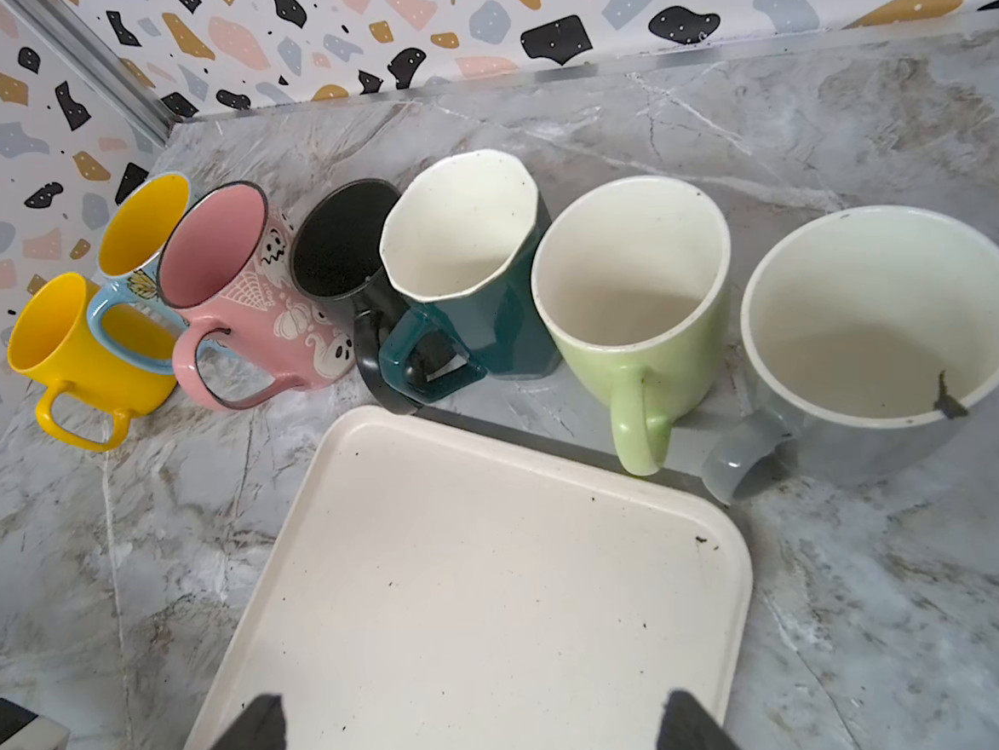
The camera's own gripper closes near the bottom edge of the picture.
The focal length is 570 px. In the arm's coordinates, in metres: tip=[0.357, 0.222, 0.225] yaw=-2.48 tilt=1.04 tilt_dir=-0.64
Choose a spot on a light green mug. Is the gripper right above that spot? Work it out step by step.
Light green mug: at (629, 274)
Going straight down, the gripper lands at: (654, 731)
Error right in the image ≈ 0.028 m, after correcting for the viewing angle (in raw pixels, the point is left of the landing spot)
Error up in the image ≈ 0.187 m
Image right, in the arm's axes = (cos(yaw), sin(yaw)) = (cos(-2.48), sin(-2.48)) = (-0.789, -0.614)
Image up, in the arm's axes = (-sin(yaw), cos(yaw)) = (0.614, -0.789)
Move = error right × image right + error up × image up = 0.028 × (-0.789, -0.614) + 0.187 × (0.614, -0.789) = (0.093, -0.165) m
Target = tip + move = (0.357, 0.222) + (0.093, -0.165) = (0.450, 0.057) m
Distance to move = √(0.093² + (-0.165)²) = 0.189 m
Lined up (within 0.02 m)? 0.189 ≥ 0.02, so no
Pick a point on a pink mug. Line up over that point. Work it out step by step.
Pink mug: at (226, 309)
Going straight down, the gripper lands at: (654, 731)
Error right in the image ≈ -0.194 m
Error up in the image ≈ 0.204 m
Image right, in the arm's axes = (cos(yaw), sin(yaw)) = (cos(-2.48), sin(-2.48)) = (-0.789, -0.614)
Image up, in the arm's axes = (-sin(yaw), cos(yaw)) = (0.614, -0.789)
Move = error right × image right + error up × image up = -0.194 × (-0.789, -0.614) + 0.204 × (0.614, -0.789) = (0.278, -0.042) m
Target = tip + move = (0.357, 0.222) + (0.278, -0.042) = (0.635, 0.180) m
Distance to move = √(0.278² + (-0.042)²) = 0.281 m
Lined up before moving (within 0.02 m)? 0.281 ≥ 0.02, so no
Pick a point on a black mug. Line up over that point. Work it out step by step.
Black mug: at (334, 263)
Going straight down, the gripper lands at: (654, 731)
Error right in the image ≈ -0.151 m
Error up in the image ≈ 0.252 m
Image right, in the arm's axes = (cos(yaw), sin(yaw)) = (cos(-2.48), sin(-2.48)) = (-0.789, -0.614)
Image up, in the arm's axes = (-sin(yaw), cos(yaw)) = (0.614, -0.789)
Move = error right × image right + error up × image up = -0.151 × (-0.789, -0.614) + 0.252 × (0.614, -0.789) = (0.274, -0.106) m
Target = tip + move = (0.357, 0.222) + (0.274, -0.106) = (0.631, 0.116) m
Distance to move = √(0.274² + (-0.106)²) = 0.294 m
Lined up before moving (within 0.02 m)? 0.294 ≥ 0.02, so no
